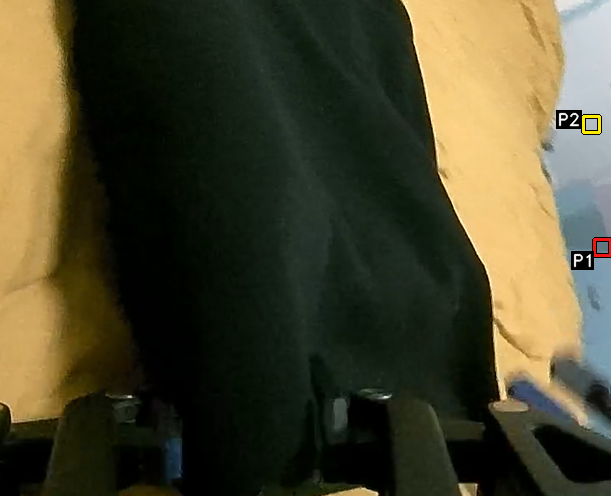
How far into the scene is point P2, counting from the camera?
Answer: 2.45 metres
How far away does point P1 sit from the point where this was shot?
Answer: 2.37 metres
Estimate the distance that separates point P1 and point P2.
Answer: 0.52 metres
